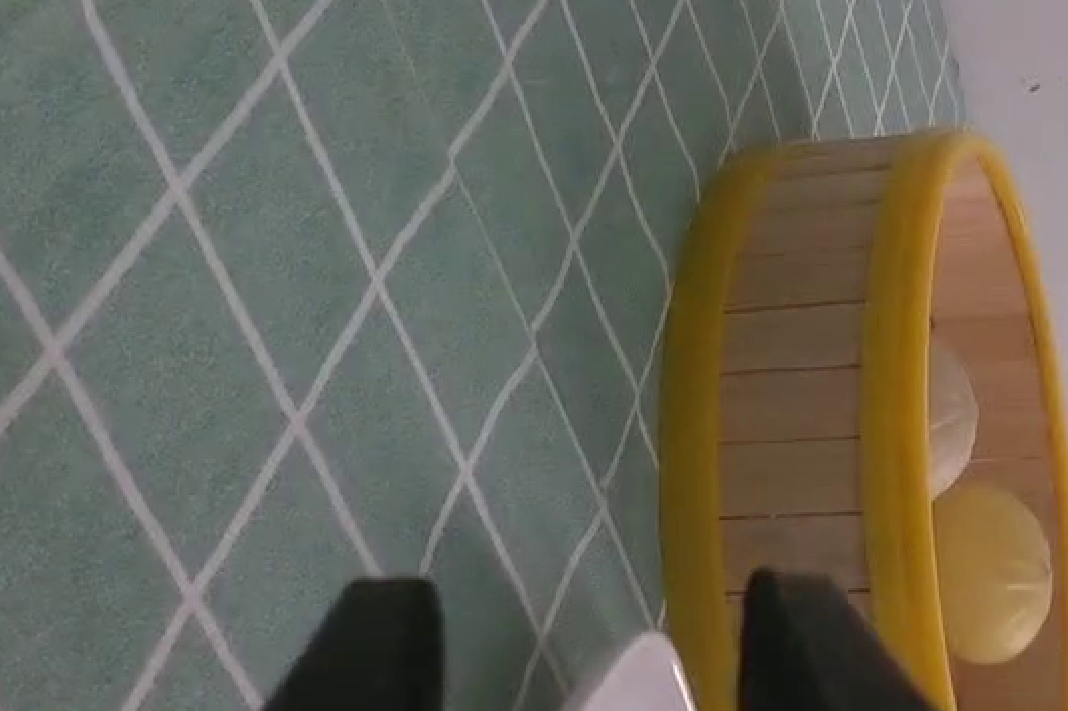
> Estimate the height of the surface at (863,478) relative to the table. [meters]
about 0.051 m
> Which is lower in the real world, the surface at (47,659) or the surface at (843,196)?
the surface at (47,659)
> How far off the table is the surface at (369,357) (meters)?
about 0.000 m
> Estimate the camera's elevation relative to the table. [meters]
about 0.161 m
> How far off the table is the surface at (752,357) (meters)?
about 0.023 m
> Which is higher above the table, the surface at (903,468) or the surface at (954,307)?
the surface at (903,468)
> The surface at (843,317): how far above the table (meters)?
about 0.046 m
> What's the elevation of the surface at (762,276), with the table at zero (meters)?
about 0.023 m
